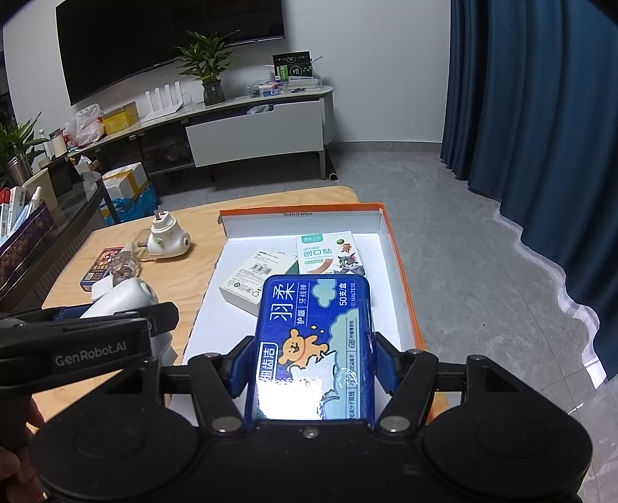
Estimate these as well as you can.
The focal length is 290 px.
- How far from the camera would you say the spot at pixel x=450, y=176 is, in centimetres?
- 141.5 centimetres
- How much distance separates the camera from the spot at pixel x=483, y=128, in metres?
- 1.045 metres
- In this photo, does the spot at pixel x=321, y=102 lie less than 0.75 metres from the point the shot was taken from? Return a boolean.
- false
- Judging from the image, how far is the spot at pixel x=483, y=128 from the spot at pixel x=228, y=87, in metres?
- 1.354 metres
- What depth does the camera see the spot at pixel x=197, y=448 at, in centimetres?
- 4.6 centimetres
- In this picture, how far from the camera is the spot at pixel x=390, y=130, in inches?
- 61.8 inches
